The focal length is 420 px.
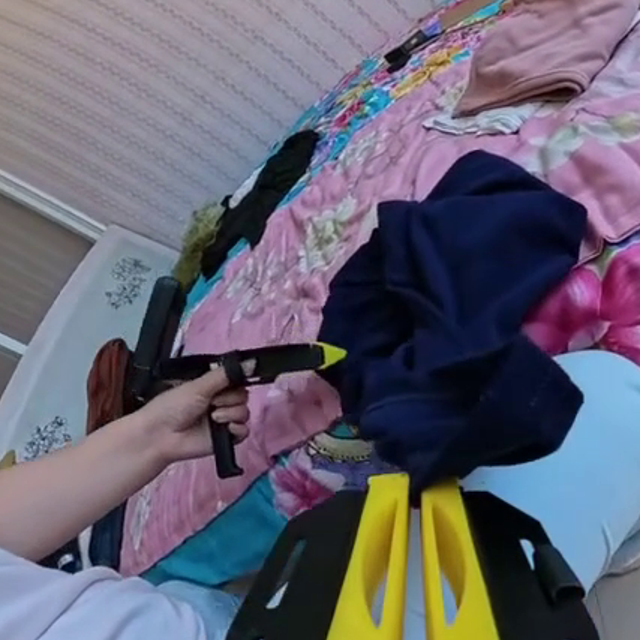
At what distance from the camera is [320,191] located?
0.859m

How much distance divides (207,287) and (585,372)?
3.763 feet

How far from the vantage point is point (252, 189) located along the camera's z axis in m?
1.405

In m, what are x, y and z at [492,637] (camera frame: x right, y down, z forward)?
(0.028, 0.052, 0.052)

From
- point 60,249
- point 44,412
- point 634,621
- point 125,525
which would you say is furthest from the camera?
point 60,249

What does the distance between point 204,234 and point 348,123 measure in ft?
2.226

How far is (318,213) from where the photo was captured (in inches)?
31.77

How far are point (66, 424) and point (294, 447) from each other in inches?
49.88

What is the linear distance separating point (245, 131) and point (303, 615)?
2.133 metres

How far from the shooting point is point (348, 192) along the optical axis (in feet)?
2.440

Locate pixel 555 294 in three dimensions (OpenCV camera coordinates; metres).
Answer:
(0.174, -0.029, 0.293)

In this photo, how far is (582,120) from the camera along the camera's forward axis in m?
0.370

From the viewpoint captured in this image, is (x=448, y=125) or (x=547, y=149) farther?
(x=448, y=125)

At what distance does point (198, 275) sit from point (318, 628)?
1550mm

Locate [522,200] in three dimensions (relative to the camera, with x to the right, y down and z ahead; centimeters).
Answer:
(14.6, -10.0, 30.2)

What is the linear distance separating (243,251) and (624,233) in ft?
3.157

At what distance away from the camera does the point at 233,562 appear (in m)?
0.546

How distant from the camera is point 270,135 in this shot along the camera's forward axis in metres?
1.963

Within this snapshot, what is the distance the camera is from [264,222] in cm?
109.2

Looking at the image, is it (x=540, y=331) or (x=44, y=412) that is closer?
(x=540, y=331)

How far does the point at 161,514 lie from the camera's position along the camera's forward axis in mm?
673

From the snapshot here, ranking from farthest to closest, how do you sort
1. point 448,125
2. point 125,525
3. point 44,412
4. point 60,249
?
point 60,249, point 44,412, point 125,525, point 448,125

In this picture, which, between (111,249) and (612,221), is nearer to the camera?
(612,221)
